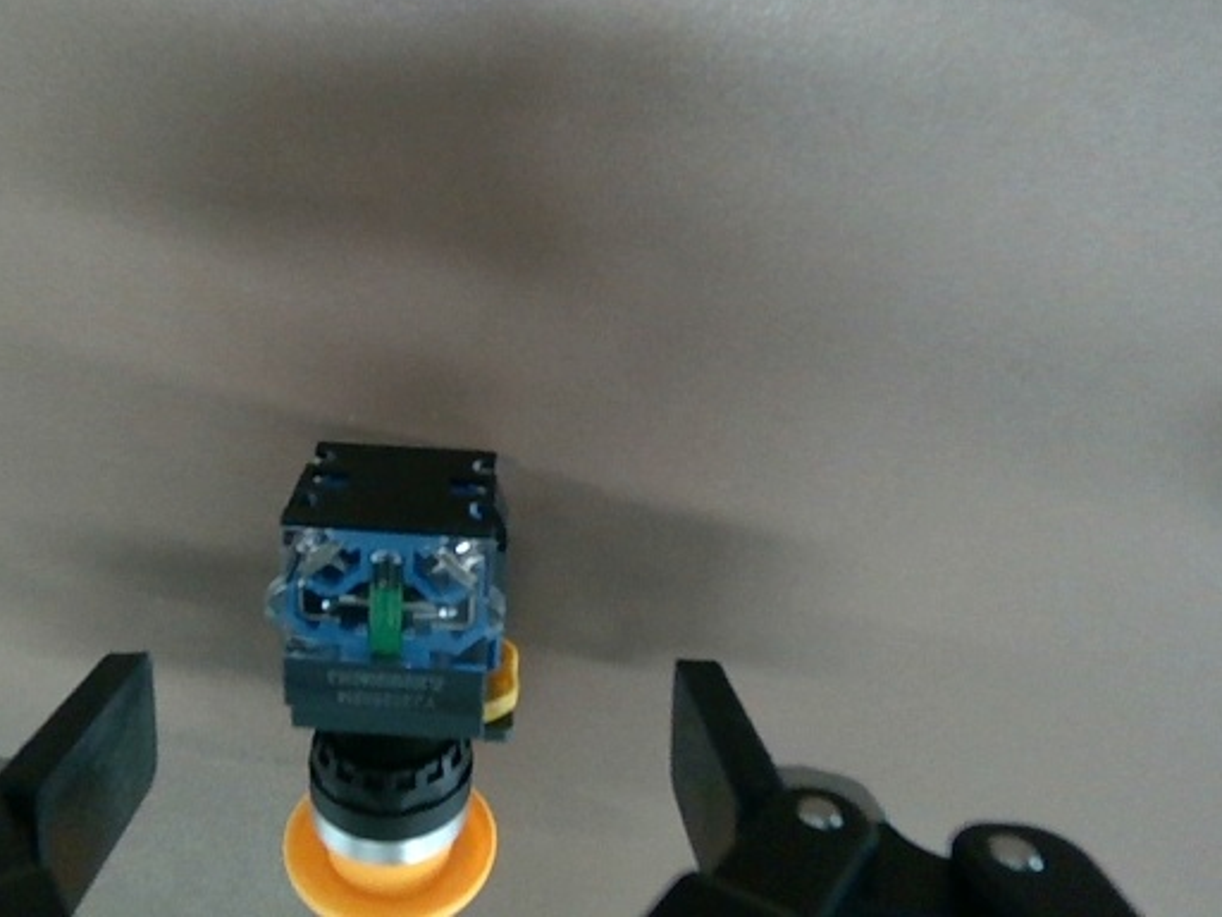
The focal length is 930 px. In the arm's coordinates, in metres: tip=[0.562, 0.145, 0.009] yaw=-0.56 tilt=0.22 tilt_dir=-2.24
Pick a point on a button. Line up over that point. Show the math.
Button: at (395, 655)
Spot straight below the gripper: (422, 683)
Error right in the image ≈ -0.003 m
Error up in the image ≈ 0.017 m
Image right, in the arm's axes = (cos(yaw), sin(yaw)) = (cos(-0.56), sin(-0.56)) = (0.847, -0.531)
Image up, in the arm's axes = (-sin(yaw), cos(yaw)) = (0.531, 0.847)
Move = error right × image right + error up × image up = -0.003 × (0.847, -0.531) + 0.017 × (0.531, 0.847) = (0.006, 0.016) m
Goal = tip + move = (0.562, 0.145) + (0.006, 0.016) = (0.568, 0.161) m
Length of the move = √(0.006² + 0.016²) = 0.017 m
Lined up to begin with (within 0.02 m)? 0.017 < 0.02, so yes
